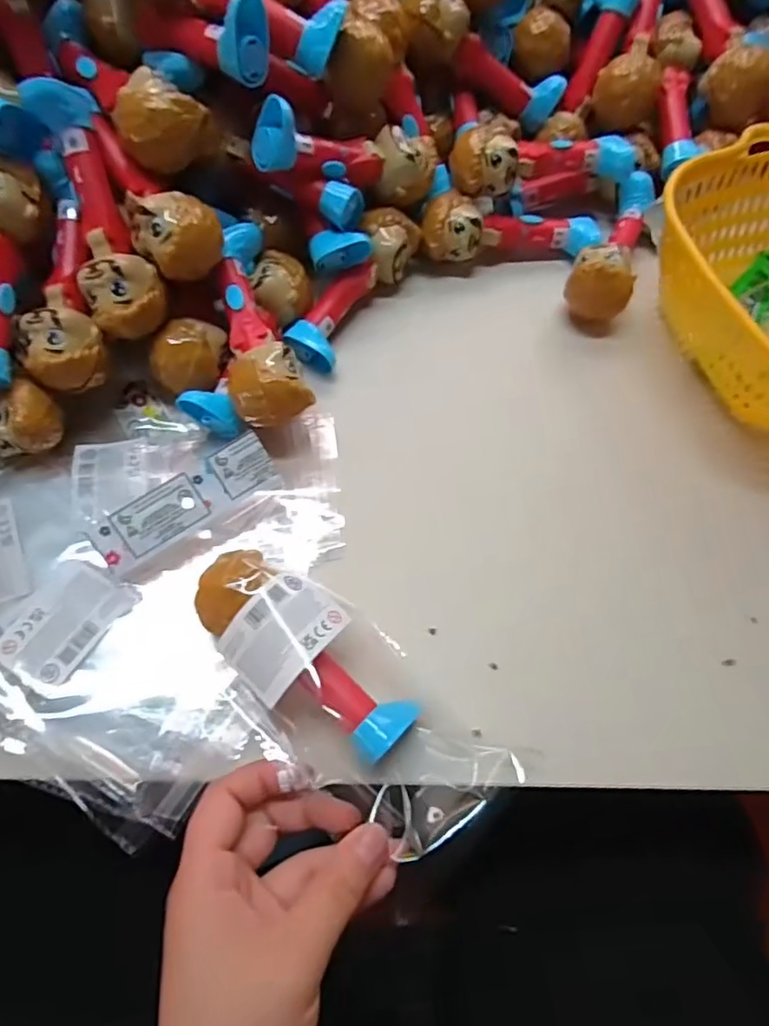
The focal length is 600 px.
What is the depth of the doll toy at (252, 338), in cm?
35.9
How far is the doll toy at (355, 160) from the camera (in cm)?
37.0
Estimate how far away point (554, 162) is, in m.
0.395
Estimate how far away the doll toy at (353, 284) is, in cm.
39.2
